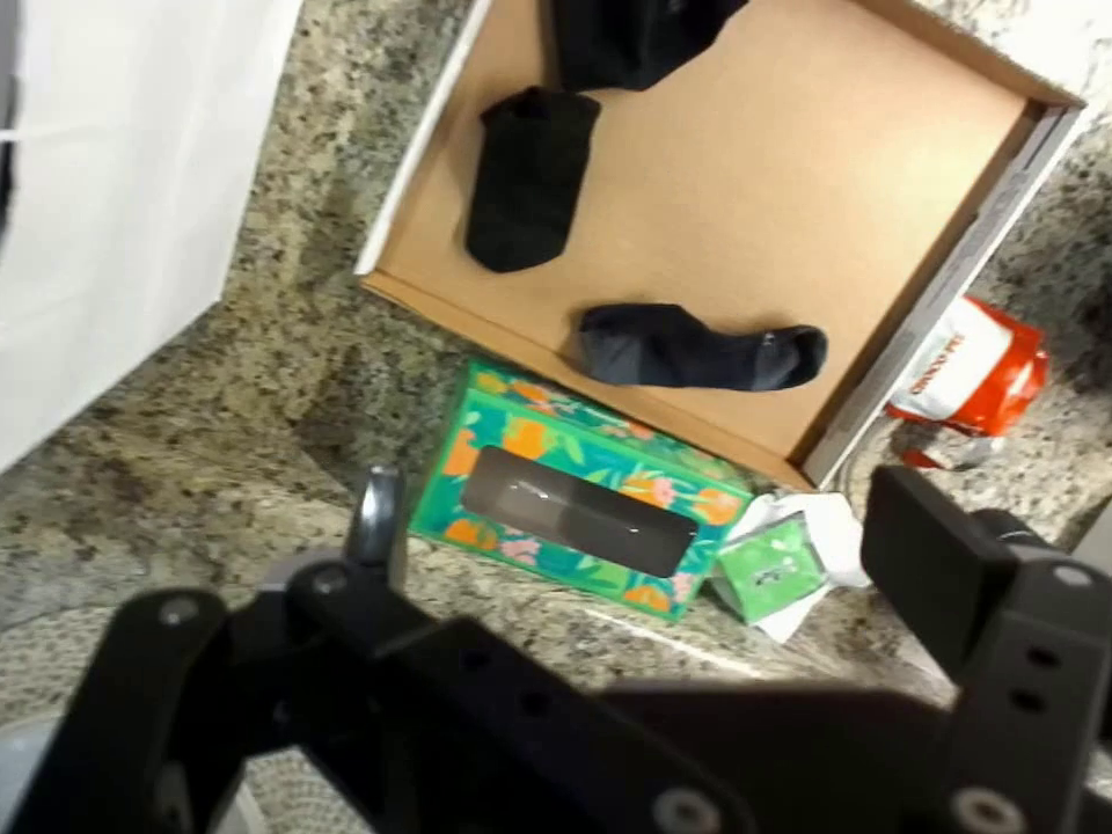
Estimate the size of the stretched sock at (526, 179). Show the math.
Actual size ~ 12.9 cm
Opposite edges: (506, 271), (546, 90)
Apparent size = sqrt((546 - 506)**2 + (271 - 90)**2) = 185 px
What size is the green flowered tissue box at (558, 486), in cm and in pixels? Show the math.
Actual size ~ 22.4 cm
Opposite edges: (445, 444), (722, 548)
Apparent size = sqrt((722 - 445)**2 + (548 - 444)**2) = 296 px
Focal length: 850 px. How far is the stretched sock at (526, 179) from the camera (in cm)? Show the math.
Depth = focal length * actual size / apparent size = 850 * 12.9 / 185 = 59.3 cm
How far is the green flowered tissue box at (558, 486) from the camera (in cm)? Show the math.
Depth = focal length * actual size / apparent size = 850 * 22.4 / 296 = 64.3 cm
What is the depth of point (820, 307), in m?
0.656
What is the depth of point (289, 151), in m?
0.618
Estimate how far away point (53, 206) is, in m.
0.336
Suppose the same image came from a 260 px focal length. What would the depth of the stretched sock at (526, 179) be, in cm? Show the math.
Depth = focal length * actual size / apparent size = 260 * 12.9 / 185 = 18.1 cm
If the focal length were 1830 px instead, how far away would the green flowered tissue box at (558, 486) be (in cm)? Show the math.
Depth = focal length * actual size / apparent size = 1830 * 22.4 / 296 = 138.5 cm
